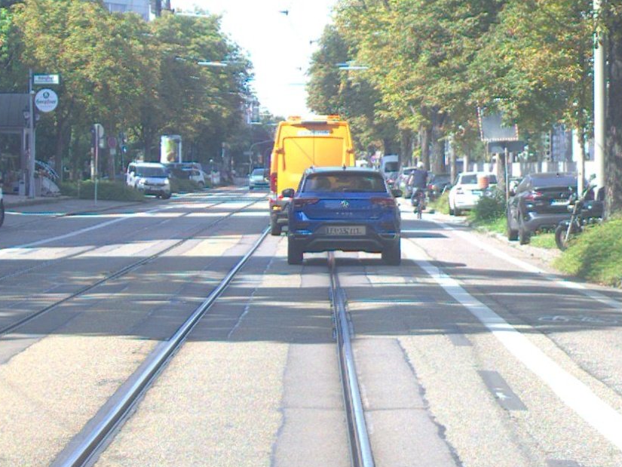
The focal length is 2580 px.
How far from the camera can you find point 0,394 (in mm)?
16719

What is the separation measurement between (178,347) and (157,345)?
18 centimetres

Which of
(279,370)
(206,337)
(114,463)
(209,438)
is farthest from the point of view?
(206,337)

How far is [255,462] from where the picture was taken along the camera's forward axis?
13.1 meters

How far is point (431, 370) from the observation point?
19.2m

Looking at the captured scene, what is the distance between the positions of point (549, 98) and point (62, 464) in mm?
49271

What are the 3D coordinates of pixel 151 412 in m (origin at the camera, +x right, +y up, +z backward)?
(-0.97, -1.08, -15.74)

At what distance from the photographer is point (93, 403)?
16.2m

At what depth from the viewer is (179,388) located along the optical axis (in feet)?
57.0

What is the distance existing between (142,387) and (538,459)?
5.04 meters

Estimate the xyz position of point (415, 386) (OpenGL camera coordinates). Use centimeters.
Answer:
(72, -104, -1779)

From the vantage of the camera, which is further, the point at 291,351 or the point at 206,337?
the point at 206,337

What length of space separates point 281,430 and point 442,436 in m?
0.94

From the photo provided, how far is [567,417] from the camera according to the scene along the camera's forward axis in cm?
1560

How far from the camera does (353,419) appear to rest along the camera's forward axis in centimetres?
1541

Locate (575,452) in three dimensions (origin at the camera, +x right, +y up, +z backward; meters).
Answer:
(1.41, -1.16, -13.77)

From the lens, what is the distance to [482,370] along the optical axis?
19.2 meters

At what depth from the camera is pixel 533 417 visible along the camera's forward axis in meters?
15.9

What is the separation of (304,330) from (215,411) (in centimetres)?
798

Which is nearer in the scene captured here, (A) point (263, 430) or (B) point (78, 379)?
(A) point (263, 430)

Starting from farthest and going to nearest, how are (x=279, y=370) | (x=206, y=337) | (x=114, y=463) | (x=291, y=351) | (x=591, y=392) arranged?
(x=206, y=337) > (x=291, y=351) > (x=279, y=370) > (x=591, y=392) > (x=114, y=463)

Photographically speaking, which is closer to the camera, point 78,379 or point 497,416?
point 497,416

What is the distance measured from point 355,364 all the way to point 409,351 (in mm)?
1331
